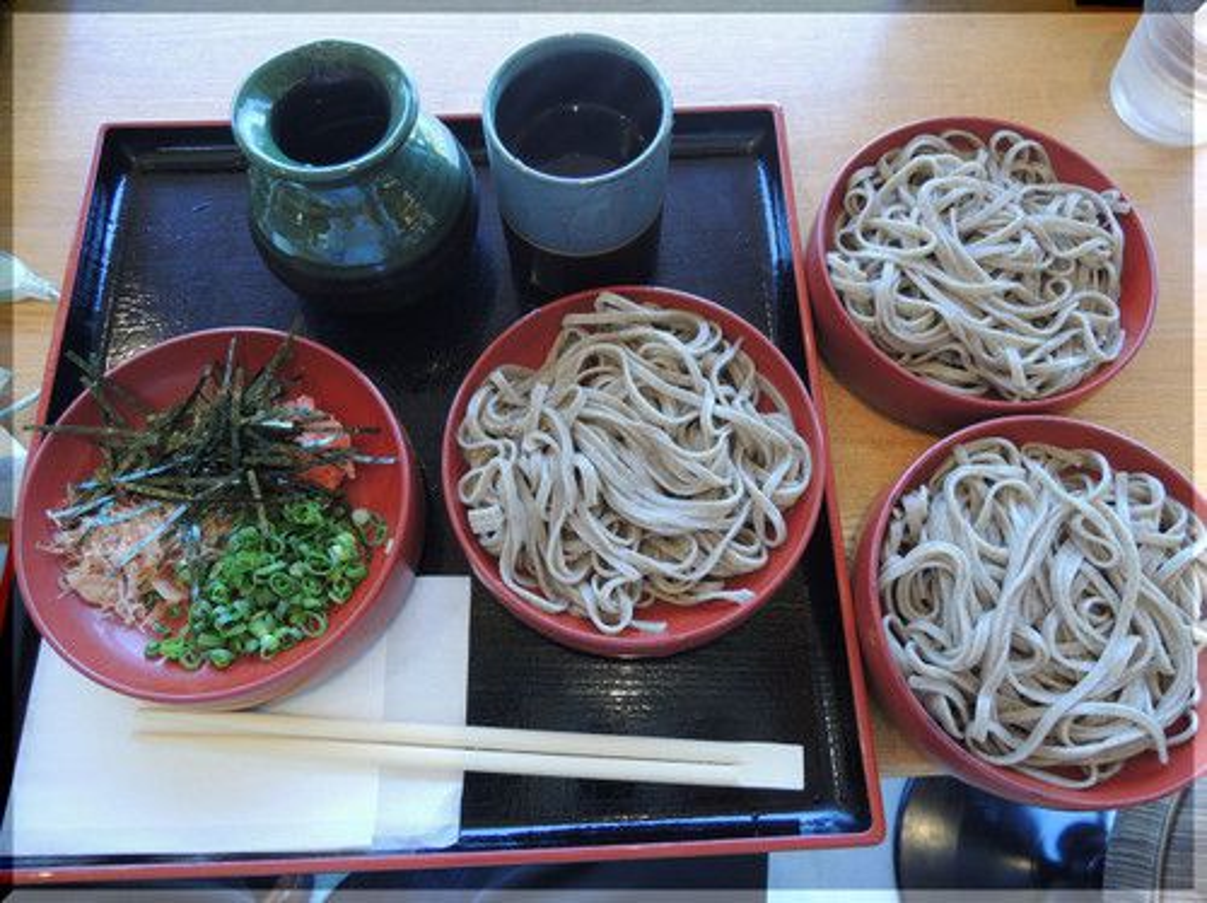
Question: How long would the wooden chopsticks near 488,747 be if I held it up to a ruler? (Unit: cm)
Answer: About 20.5cm.

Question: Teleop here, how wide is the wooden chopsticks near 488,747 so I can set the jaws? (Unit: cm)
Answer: About 1.3cm.

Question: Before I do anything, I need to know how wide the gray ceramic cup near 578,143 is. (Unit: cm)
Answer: About 6.0cm.

